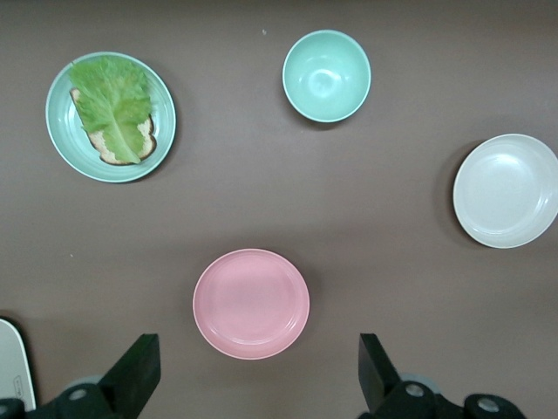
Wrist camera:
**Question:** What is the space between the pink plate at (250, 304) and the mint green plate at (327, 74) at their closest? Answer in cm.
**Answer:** 22.7 centimetres

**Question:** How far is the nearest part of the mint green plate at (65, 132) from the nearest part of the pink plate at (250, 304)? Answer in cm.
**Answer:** 18.1 centimetres

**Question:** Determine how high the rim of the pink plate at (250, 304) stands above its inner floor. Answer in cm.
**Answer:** 1.9 centimetres

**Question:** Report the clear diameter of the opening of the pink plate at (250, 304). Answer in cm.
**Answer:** 18.4 centimetres

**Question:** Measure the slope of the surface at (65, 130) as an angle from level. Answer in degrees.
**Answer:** 16°

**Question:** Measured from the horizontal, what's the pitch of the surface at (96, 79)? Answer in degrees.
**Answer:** 7°

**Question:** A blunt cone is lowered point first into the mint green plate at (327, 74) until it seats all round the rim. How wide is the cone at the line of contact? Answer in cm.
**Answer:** 12.2 centimetres

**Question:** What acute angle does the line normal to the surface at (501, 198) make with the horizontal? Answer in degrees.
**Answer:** 89°

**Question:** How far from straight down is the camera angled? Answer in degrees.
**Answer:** 7°

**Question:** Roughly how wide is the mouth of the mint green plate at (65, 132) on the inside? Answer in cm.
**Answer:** 18.9 centimetres

